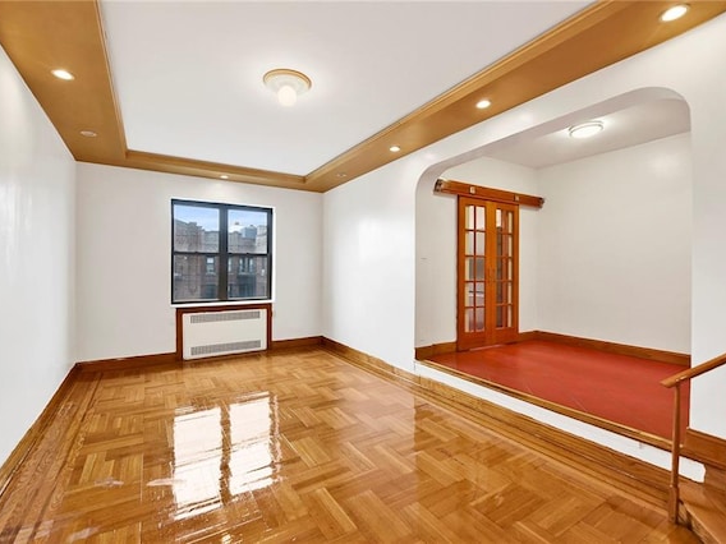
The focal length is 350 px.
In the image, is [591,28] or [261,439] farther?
[261,439]

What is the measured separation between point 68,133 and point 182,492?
349cm

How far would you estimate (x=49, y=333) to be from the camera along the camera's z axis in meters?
3.14

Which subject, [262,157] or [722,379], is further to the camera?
[262,157]

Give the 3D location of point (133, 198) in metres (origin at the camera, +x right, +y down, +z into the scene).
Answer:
(-3.08, -0.98, 4.69)

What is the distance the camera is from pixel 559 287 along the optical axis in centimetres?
542

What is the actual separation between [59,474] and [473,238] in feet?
15.7

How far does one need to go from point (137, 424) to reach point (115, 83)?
278 cm

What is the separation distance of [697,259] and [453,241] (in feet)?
9.34

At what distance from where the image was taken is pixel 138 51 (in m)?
2.32

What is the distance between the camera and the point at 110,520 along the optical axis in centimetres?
185

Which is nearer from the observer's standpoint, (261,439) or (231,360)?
(261,439)

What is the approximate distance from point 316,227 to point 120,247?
2858 millimetres

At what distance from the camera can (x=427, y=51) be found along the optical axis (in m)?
2.35

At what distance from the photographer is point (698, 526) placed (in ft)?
5.75

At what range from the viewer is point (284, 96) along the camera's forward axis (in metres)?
2.74

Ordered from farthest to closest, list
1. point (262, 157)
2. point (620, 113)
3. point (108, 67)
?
point (262, 157), point (620, 113), point (108, 67)

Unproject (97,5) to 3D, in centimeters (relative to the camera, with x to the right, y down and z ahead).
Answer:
(-138, -139, 182)

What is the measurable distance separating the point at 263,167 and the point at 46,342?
3.18m

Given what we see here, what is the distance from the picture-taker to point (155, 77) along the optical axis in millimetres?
2639

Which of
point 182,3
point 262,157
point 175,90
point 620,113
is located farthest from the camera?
point 262,157

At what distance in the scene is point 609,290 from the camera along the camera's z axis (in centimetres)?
484

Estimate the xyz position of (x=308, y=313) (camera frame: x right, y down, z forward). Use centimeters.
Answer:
(-94, 72, 605)
